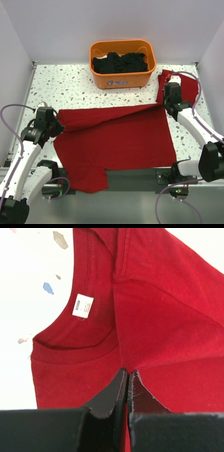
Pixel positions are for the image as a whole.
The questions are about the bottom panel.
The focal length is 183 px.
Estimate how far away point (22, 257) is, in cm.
19.5
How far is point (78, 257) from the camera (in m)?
0.213
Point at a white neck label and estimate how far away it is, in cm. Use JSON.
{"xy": [83, 305], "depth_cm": 22.5}
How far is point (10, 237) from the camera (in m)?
0.187
